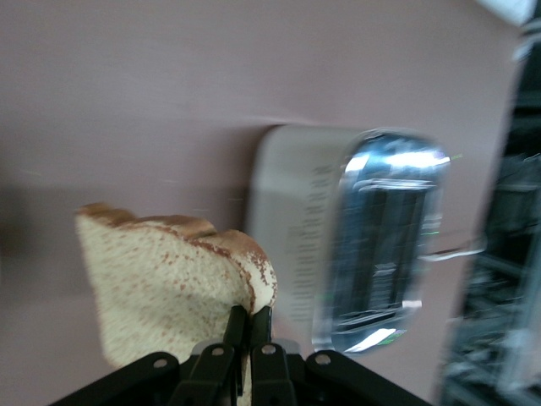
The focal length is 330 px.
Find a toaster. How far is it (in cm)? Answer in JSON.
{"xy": [344, 216], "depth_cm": 29.8}
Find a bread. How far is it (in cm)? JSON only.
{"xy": [167, 277], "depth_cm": 17.3}
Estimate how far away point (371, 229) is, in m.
0.33
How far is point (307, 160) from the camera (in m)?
0.33
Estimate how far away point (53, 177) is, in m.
0.32
